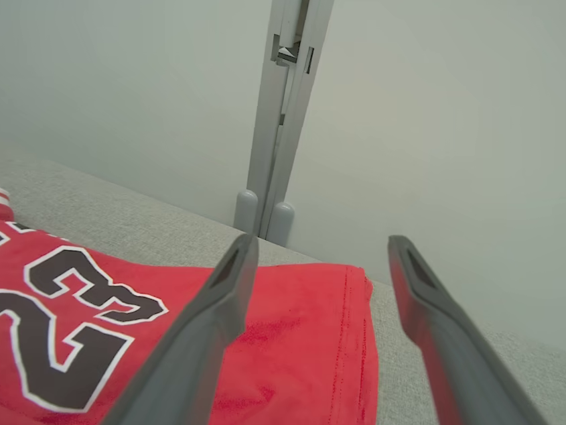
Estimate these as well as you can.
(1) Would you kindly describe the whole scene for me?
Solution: A red garment with large black digits outlined in white lies on a grey, speckled surface. Behind it are pale panels with a grey metal upright between them. Two grey gripper fingers reach in from the bottom of the view.
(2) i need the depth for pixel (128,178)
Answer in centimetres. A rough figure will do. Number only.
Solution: 69
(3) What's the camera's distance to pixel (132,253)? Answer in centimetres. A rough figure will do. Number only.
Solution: 28
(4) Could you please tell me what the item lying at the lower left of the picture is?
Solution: It is a piece of clothing that looks like a sports jersey.
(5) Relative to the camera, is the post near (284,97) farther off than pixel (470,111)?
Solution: yes
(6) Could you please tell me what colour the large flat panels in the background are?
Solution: The panels in the background are a pale off-white.
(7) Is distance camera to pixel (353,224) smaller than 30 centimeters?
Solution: no
